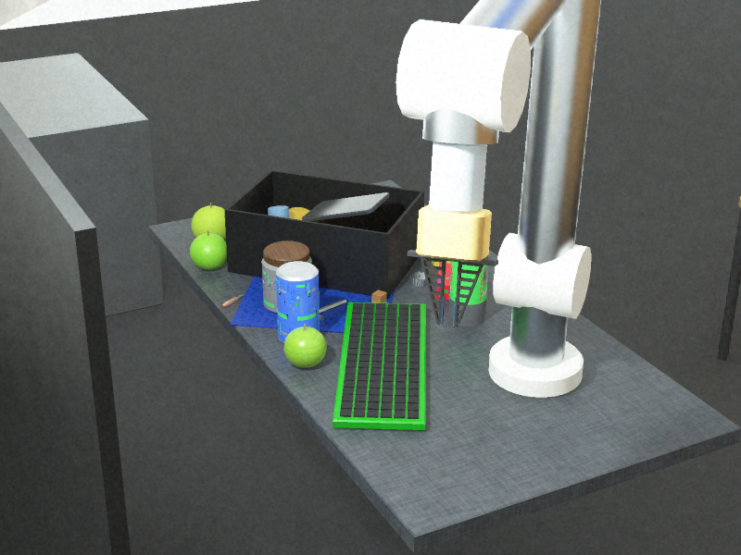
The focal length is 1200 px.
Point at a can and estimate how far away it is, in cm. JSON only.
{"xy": [296, 297], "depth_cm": 184.7}
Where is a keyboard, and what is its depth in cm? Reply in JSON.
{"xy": [383, 367], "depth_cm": 180.9}
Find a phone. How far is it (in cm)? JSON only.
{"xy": [346, 207], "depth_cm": 209.4}
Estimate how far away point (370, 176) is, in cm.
431.8
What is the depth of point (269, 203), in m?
2.246
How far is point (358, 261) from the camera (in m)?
2.027
